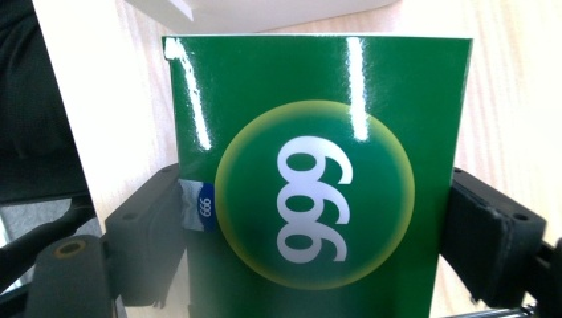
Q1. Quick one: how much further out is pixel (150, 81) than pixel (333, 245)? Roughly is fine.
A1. approx. 123 mm

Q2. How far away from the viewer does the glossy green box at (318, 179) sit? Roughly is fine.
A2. approx. 75 mm

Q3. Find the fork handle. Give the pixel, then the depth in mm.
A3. This photo doesn't show any fork handle.

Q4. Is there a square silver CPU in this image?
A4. no

